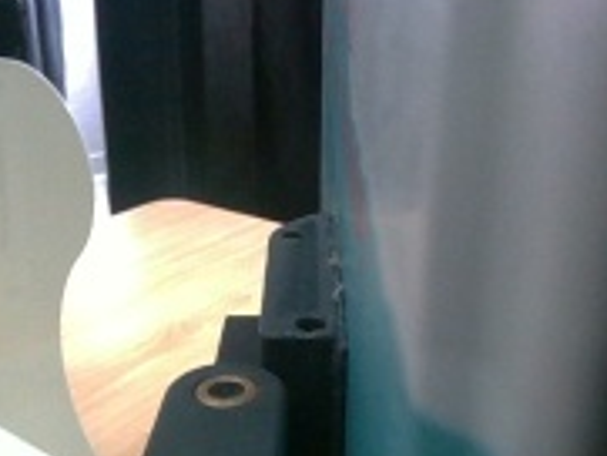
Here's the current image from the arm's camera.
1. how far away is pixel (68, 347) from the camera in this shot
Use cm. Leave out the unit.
41.4
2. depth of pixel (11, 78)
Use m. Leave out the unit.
0.265
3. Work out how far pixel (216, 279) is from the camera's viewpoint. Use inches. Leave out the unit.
19.9
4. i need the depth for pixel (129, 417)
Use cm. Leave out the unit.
35.1
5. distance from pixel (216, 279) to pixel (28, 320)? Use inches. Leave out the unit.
8.3
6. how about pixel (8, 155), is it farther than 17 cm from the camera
Yes.
